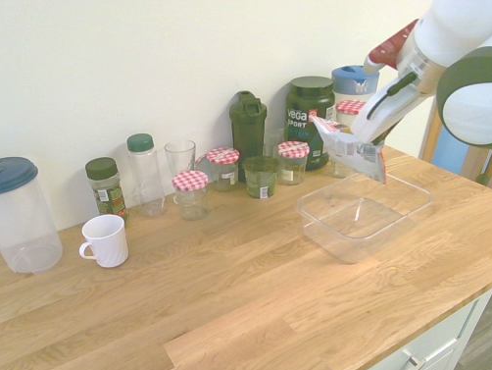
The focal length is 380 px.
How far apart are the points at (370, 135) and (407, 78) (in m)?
0.080
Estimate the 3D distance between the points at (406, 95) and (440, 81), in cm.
11.2
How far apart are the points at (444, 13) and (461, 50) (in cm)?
4.8
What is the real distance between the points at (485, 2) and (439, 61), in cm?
7.6
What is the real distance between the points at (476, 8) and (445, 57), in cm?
6.2
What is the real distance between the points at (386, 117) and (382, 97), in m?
0.028
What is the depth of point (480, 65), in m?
0.340
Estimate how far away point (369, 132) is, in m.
0.520
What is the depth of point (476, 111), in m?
0.352
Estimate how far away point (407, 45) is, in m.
0.472
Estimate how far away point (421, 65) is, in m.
0.460
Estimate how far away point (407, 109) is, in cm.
53.6
